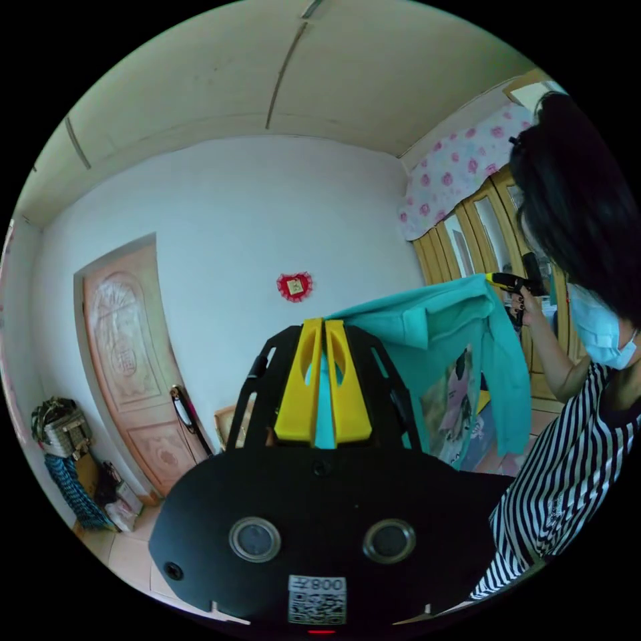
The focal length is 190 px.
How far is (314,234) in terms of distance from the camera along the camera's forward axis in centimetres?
174.4

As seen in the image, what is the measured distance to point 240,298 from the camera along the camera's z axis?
1.504m

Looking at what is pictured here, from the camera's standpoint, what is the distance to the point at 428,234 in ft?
7.097

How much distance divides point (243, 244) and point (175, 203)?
32.96 inches

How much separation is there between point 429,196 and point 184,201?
283.5 cm

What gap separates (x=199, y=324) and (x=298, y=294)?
90.9 centimetres

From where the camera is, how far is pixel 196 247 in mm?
1327

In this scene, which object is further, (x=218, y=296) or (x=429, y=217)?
(x=429, y=217)

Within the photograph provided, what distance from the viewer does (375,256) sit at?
81.58 inches

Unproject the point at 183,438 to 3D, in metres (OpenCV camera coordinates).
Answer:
(-1.400, 1.104, 1.362)

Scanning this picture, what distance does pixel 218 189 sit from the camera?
53.00 inches

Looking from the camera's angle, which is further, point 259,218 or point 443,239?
point 443,239

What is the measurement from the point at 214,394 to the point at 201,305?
78.0cm

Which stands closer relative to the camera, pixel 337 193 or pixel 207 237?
pixel 207 237

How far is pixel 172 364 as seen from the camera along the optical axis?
4.364 feet

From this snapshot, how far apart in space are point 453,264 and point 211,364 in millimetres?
2907

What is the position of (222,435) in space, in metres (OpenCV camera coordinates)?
(-0.912, 0.975, 1.388)

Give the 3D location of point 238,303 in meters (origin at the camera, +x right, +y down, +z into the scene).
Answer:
(-0.723, -0.202, 1.499)

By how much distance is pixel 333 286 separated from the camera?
185.7 cm

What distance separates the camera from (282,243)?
1621 millimetres

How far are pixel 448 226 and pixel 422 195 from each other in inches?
22.97
